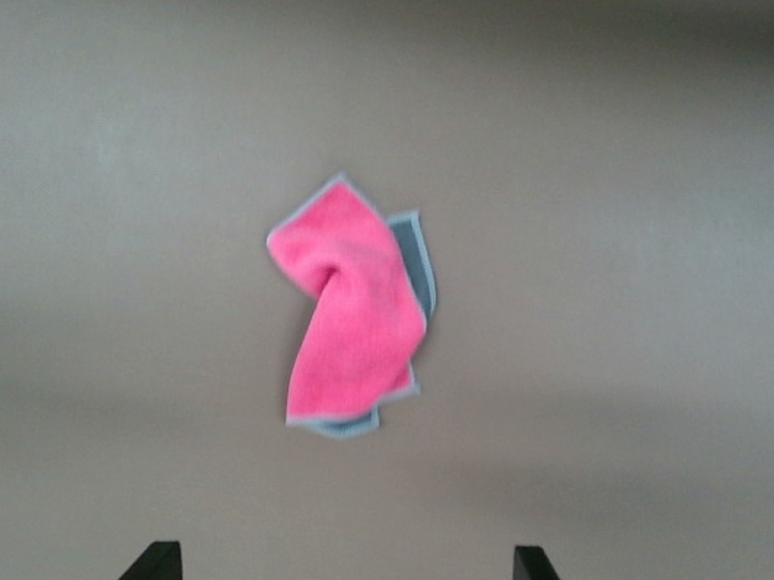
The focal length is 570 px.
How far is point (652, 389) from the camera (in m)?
0.528
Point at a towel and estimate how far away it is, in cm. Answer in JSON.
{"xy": [359, 263], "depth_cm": 47.7}
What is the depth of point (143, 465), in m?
0.540
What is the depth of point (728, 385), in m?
0.527
